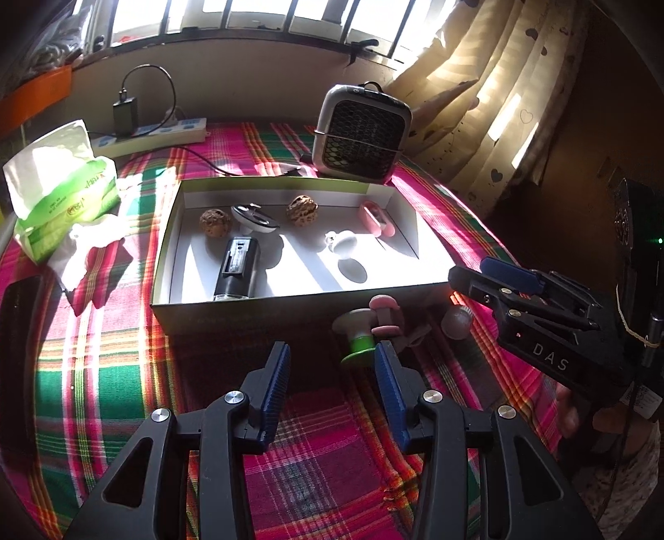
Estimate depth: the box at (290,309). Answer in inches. about 6.2 in
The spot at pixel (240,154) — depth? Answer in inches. about 13.0 in
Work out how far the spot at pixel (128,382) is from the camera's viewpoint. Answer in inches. about 4.5 in
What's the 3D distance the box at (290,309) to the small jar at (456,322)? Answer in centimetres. about 13.4 cm
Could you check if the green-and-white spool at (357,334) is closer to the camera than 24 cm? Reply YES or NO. YES
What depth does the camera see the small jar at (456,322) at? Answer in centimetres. about 19.1 cm
